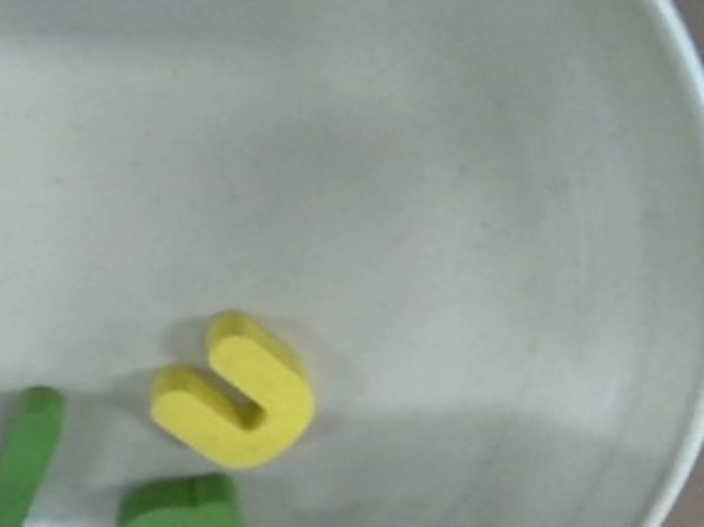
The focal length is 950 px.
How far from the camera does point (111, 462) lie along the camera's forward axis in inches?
6.71

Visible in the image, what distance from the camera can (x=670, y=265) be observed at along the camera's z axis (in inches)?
5.97

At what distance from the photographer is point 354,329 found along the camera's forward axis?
166mm

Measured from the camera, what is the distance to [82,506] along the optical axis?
17.3cm

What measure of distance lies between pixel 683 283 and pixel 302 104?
6.4cm

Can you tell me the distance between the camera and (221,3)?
5.41 inches

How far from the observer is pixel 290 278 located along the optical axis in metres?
0.159

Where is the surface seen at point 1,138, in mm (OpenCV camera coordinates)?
(-53, -19, 141)

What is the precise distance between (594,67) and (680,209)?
0.025m

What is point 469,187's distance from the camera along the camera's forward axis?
0.156 metres

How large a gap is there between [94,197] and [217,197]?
0.019m

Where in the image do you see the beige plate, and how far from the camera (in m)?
[62,72], 0.138 m

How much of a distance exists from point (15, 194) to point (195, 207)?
0.028 metres

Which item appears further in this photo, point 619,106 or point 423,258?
point 423,258

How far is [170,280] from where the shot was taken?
156mm

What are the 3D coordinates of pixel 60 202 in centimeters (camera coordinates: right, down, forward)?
(-4.6, -1.0, 14.7)

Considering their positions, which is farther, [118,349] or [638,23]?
[118,349]
